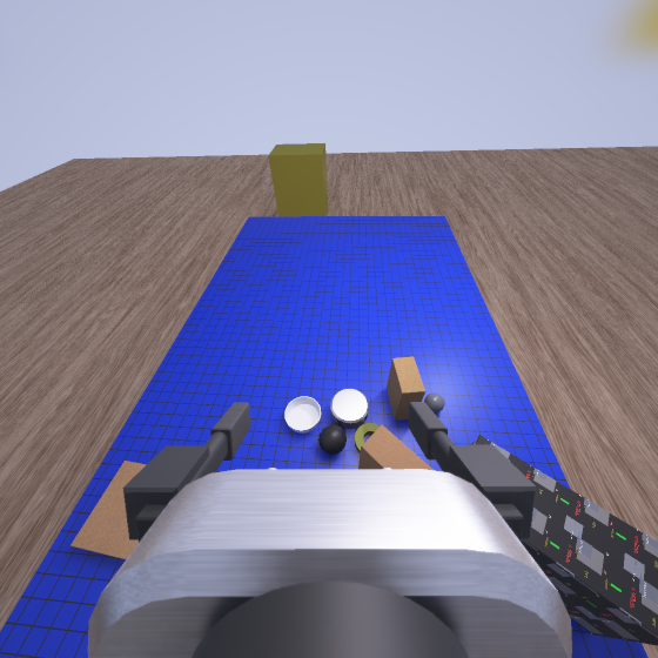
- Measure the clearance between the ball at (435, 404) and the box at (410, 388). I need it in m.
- roughly 0.026 m
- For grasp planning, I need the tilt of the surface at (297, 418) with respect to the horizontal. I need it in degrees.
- roughly 0°
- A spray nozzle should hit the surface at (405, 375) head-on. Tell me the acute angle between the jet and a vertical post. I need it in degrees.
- roughly 0°
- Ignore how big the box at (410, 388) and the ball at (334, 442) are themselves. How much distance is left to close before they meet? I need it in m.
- roughly 0.118 m
